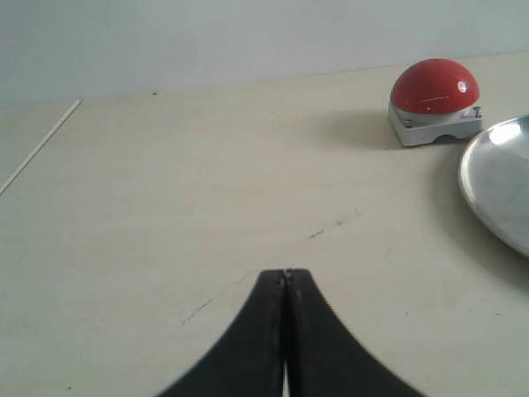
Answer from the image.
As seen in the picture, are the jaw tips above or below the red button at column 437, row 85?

below

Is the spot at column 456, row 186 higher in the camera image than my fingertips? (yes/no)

yes

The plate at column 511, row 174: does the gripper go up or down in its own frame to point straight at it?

down

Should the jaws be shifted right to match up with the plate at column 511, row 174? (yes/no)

yes

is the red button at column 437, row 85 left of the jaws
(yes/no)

no

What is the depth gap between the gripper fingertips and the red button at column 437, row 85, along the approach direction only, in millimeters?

~362mm

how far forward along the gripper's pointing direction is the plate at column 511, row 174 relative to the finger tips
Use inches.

~11.3in

